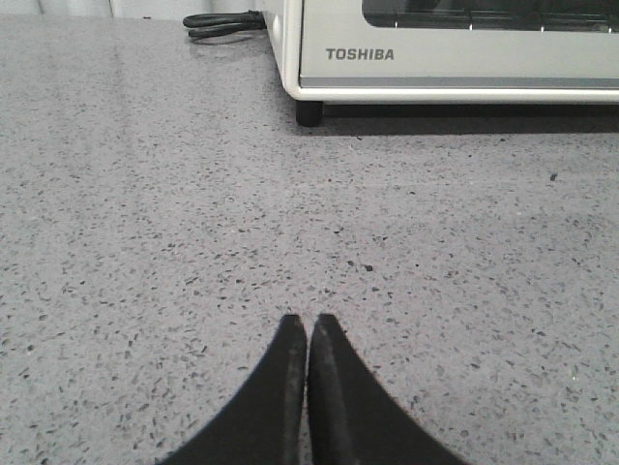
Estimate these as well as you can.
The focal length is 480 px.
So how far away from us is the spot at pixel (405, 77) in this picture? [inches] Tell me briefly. The depth of the spot at pixel (405, 77) is 11.6 in.
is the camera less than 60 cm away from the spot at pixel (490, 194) yes
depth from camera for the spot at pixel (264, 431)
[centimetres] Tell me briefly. The depth of the spot at pixel (264, 431) is 6.7 cm.
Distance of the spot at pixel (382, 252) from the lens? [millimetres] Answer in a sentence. The spot at pixel (382, 252) lies at roughly 212 mm from the camera.
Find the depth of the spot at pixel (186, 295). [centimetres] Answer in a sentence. The spot at pixel (186, 295) appears at a camera distance of 18.9 cm.
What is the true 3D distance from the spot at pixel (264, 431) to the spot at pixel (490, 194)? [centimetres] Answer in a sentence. In the real scene, the spot at pixel (264, 431) and the spot at pixel (490, 194) are separated by 21.2 cm, point to point.
